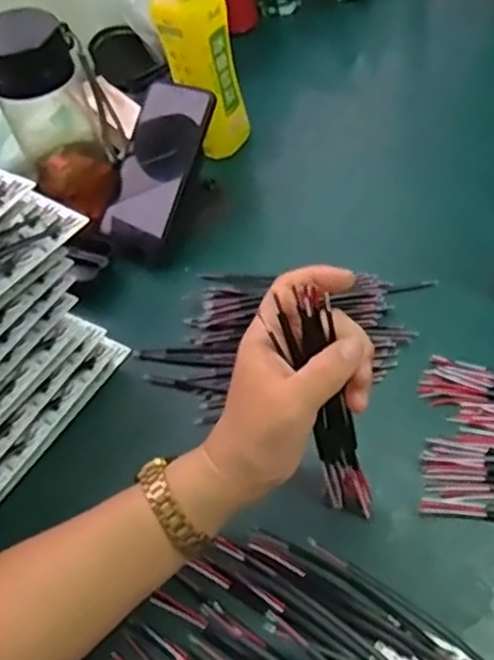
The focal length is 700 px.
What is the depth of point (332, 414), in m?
0.417
